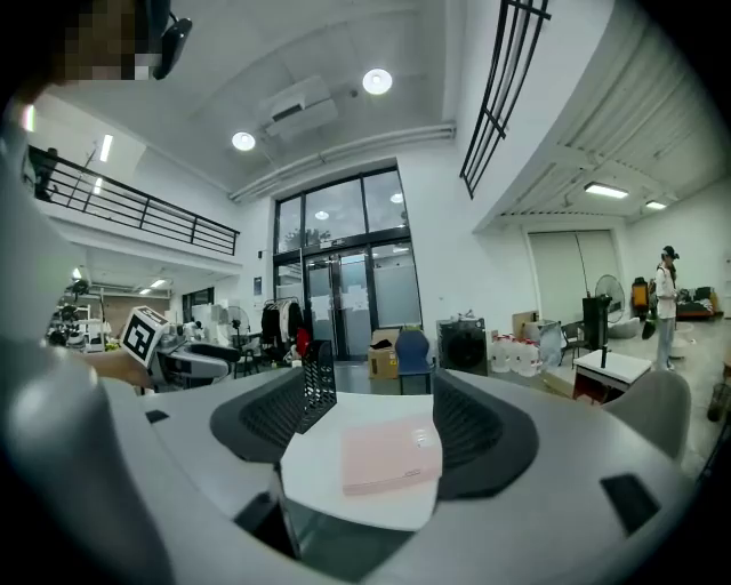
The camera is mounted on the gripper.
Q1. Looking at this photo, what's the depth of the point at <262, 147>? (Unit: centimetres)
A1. 324.0 centimetres

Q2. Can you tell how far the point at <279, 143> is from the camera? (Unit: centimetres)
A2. 360.6 centimetres

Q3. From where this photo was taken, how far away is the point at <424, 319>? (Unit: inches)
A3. 121.9 inches

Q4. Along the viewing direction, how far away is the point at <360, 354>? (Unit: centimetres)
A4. 356.1 centimetres

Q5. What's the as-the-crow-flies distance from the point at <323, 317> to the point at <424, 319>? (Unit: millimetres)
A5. 2161 millimetres

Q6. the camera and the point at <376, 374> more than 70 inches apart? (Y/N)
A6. Y

